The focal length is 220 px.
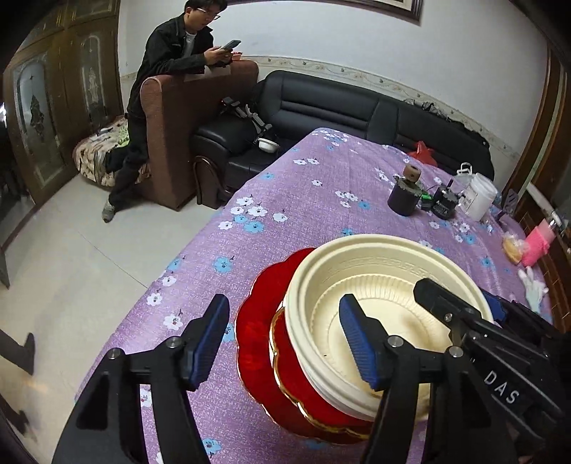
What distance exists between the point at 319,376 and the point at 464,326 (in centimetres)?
8.2

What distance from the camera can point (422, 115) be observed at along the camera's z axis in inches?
42.94

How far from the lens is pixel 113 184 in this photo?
126.7cm

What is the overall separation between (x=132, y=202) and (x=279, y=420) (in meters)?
1.801

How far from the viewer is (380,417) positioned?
44 millimetres

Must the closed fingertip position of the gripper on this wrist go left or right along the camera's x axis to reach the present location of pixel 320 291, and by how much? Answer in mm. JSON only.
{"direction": "right", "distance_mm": 26}

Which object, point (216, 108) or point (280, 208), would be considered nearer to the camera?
point (280, 208)

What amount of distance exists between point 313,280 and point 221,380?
136mm

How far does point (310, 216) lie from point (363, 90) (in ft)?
4.572

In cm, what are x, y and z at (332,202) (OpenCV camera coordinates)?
(8.3, -6.6, 37.4)

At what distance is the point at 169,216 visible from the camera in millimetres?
1347

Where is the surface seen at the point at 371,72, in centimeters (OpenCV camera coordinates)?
(63.1, -121.7, 115.6)

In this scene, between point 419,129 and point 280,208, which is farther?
point 419,129

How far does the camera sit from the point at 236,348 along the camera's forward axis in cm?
19.6

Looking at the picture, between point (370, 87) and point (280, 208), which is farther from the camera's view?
point (370, 87)

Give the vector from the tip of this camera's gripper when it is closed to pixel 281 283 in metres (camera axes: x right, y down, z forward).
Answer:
(-0.003, 0.006, 0.077)

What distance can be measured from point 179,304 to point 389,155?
64.8cm

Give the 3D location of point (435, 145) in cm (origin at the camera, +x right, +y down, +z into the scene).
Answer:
(101.0, -64.1, 111.7)

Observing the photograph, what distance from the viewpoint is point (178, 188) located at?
4.239 feet

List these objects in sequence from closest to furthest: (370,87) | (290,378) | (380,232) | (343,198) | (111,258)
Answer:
(290,378), (380,232), (343,198), (111,258), (370,87)

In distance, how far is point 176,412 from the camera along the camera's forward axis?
0.139ft

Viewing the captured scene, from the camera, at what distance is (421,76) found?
1.009 metres

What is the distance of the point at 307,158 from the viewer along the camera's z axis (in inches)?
18.38

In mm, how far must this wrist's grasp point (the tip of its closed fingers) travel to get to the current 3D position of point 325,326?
42

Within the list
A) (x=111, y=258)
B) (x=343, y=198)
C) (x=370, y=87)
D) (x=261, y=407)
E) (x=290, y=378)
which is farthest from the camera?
(x=370, y=87)

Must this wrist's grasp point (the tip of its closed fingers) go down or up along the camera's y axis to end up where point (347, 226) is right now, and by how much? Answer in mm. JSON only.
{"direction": "up", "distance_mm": 57}

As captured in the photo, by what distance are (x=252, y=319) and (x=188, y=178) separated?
1.376m
